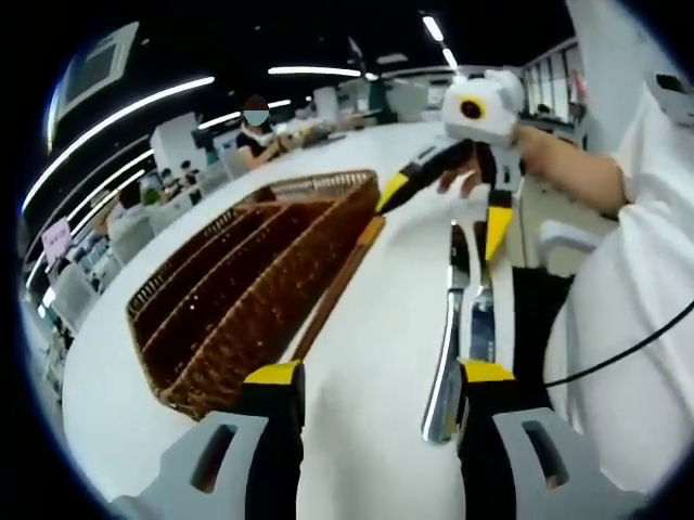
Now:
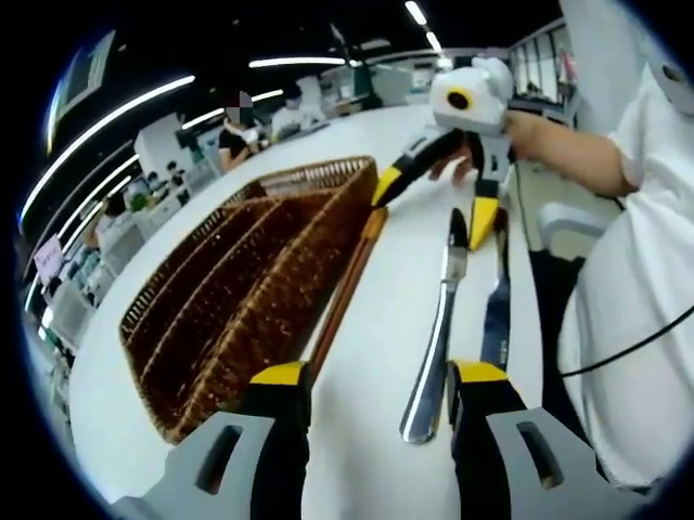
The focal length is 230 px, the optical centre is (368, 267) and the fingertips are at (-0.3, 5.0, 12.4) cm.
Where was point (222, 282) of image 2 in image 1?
[228, 273]
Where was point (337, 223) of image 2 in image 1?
[335, 229]
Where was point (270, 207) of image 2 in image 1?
[277, 211]
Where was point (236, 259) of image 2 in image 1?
[243, 255]
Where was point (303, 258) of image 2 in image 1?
[301, 256]
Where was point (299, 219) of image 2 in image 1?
[302, 223]
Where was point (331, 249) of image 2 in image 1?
[328, 252]
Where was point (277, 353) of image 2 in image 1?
[269, 337]
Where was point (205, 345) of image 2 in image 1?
[207, 327]
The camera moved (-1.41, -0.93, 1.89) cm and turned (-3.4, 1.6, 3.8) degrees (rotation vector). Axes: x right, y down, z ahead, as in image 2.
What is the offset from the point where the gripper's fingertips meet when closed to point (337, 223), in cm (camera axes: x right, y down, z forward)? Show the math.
Same point in image 1: (335, 229)
Lens distortion: small
Without the rotation = (335, 229) rotated by (3.4, -1.6, -3.8) degrees = (325, 217)
Shift in x = 325 - 337 = -12 px
Pixels from centre = 325 - 368 = -43 px
Depth = (focal length × move right - pixels from centre × move ahead) / shift = (230 × (-1.41) - (-43) × 1.89) / (-12) = (-324.3 - (-81.27)) / (-12) = -243.03 / (-12) = 20.3 cm
Right of the camera = (x - centre x) × depth / focal length = (337 - 368) × 20.3 / 230 = -2.7 cm
Down from the camera = (y - centre y) × depth / focal length = (223 - 267) × 20.3 / 230 = -3.9 cm
From the fingertips = (right, down, depth) - fingertips = (-2.7, -3.9, 20.3) - (-0.3, 5.0, 12.4) = (-2.4, -8.9, 7.9) cm
If I closed now, would that point be between the fingertips? no
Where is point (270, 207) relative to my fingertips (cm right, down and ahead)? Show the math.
Same point in image 1: (277, 211)
Lens distortion: small
Without the rotation = (277, 211) rotated by (3.4, -1.6, -3.8) degrees = (264, 202)
Shift in x = 264 - 270 = -6 px, too small to triangulate
Estimated depth ≈ 26.7 cm
Right of the camera ≈ -12.5 cm
Down from the camera ≈ -7.6 cm
From the fingertips = (right, down, depth) - fingertips = (-12.5, -7.6, 26.7) - (-0.3, 5.0, 12.4) = (-12.2, -12.6, 14.3) cm
If I closed now, would that point be between the fingertips? no
